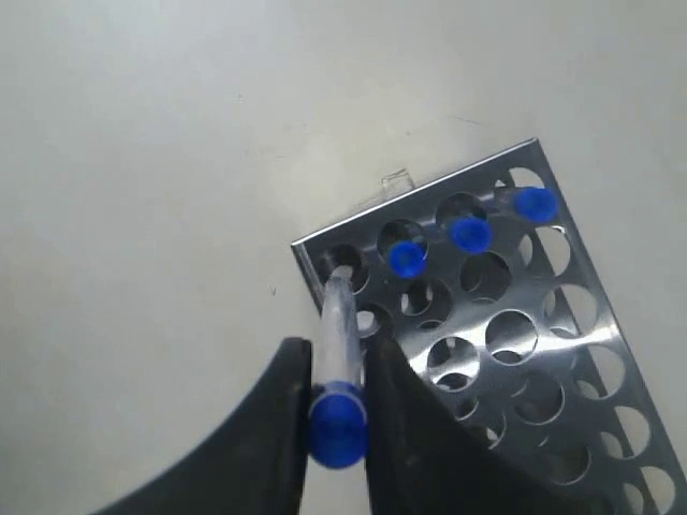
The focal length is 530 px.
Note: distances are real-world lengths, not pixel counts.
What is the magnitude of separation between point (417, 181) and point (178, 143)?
0.440 feet

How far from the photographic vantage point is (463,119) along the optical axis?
300mm

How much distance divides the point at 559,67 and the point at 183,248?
0.771ft

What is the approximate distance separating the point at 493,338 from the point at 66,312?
0.222 meters

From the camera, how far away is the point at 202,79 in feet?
0.966

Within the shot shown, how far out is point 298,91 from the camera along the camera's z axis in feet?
0.973

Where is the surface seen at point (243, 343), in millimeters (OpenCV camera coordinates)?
(-54, 60, 291)

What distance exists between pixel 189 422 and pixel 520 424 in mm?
173

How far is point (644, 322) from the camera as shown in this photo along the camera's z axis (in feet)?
0.991

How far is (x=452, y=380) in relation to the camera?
215mm

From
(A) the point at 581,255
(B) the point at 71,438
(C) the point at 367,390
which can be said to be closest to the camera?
(C) the point at 367,390

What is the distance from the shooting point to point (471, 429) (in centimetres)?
21.4

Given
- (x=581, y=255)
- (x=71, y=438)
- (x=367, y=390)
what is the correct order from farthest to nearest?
(x=71, y=438) > (x=581, y=255) > (x=367, y=390)

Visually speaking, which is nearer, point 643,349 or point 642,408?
point 642,408

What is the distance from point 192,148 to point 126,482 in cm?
18.4

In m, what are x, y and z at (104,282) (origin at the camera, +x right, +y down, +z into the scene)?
(-0.128, 0.026, 0.288)

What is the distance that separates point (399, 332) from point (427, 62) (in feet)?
0.541

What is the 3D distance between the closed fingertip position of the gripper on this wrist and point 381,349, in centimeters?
1.6

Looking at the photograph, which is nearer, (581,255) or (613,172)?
(581,255)

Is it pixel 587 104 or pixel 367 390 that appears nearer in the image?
pixel 367 390

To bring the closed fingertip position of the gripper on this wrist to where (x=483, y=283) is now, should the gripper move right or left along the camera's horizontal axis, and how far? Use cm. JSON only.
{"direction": "right", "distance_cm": 5.8}

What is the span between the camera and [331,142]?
0.296 meters

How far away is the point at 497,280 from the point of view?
0.708 ft

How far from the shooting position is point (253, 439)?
0.076m

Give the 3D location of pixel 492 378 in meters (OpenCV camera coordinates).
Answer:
(0.061, 0.058, 0.215)

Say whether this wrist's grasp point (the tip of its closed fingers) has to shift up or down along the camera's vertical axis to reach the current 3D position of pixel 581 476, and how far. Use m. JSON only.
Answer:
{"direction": "down", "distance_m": 0.065}

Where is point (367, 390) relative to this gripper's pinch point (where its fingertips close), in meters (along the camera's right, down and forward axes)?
(0.006, -0.001, -0.014)
